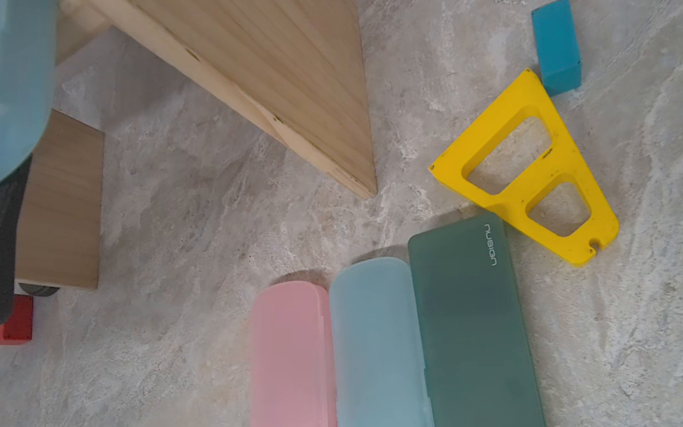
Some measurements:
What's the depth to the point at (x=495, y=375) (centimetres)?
I'd estimate 22.6 cm.
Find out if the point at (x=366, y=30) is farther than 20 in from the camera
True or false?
False.
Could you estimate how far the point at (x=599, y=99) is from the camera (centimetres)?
Estimated at 25.4 cm.
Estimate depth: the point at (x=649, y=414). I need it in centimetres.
About 19.0 cm from the camera.
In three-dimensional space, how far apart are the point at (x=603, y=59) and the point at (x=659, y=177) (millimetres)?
The distance is about 88 mm.
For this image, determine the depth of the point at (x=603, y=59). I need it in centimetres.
Around 25.9 cm.
